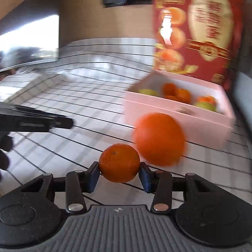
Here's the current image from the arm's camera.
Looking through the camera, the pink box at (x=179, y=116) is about 22.3 centimeters away.
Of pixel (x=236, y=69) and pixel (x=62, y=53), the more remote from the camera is pixel (x=62, y=53).
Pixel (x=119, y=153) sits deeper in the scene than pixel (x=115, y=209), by 7.1 centimeters.
